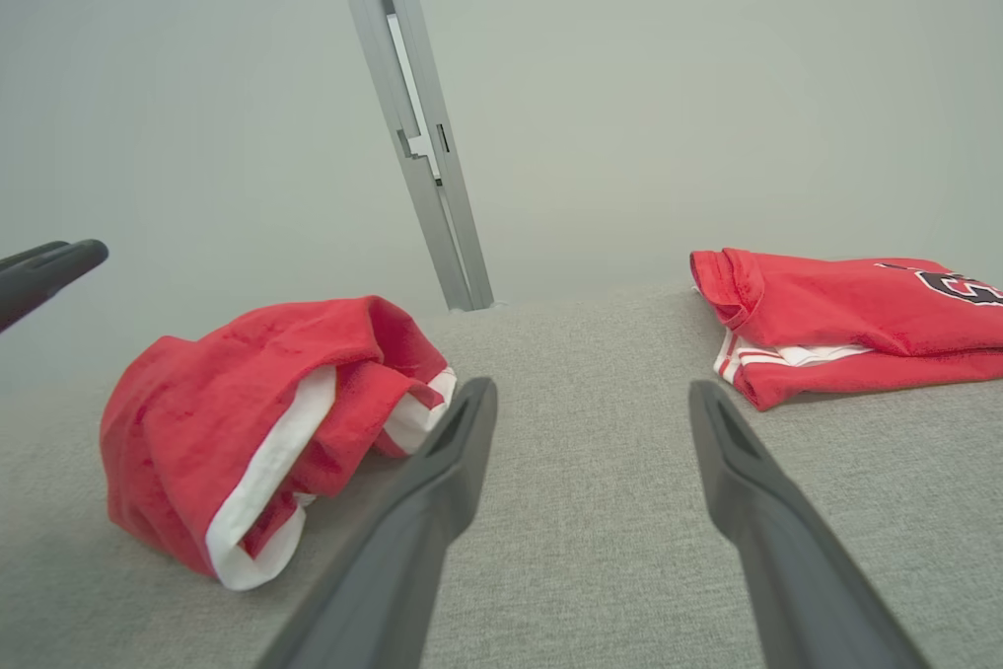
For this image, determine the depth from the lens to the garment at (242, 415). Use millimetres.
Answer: 199 millimetres
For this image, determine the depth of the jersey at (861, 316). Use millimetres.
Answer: 315 millimetres
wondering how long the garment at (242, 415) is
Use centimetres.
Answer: 16.7 centimetres
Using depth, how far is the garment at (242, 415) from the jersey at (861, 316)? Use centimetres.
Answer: 34.6 centimetres
